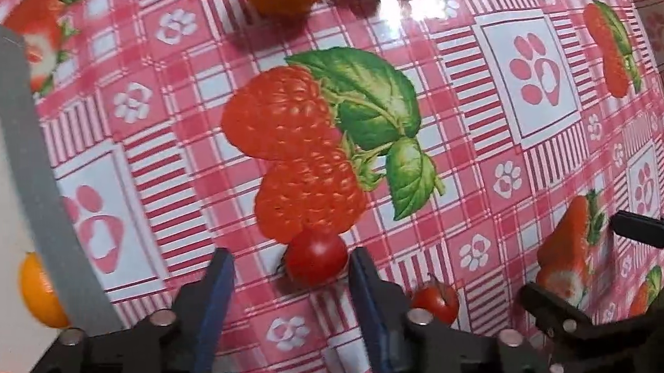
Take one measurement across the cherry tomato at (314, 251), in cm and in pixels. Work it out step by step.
Physical size ≈ 2.3 cm
Endpoints: (314, 229), (314, 288)
Size in the image = 288 − 229 = 59 px
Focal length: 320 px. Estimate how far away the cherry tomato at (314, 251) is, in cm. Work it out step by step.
Depth = focal length × physical size / size in the image = 320 × 2.3 / 59 = 12.5 cm
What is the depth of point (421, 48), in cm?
13.3
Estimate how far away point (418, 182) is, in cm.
13.5
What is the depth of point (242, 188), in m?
0.133
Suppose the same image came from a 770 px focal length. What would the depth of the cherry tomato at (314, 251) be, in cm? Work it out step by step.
Depth = focal length × physical size / size in the image = 770 × 2.3 / 59 = 30.0 cm
